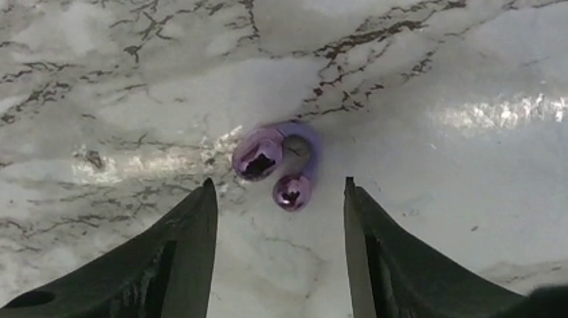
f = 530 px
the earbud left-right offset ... left 0.6 cm
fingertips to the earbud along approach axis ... 1.9 cm
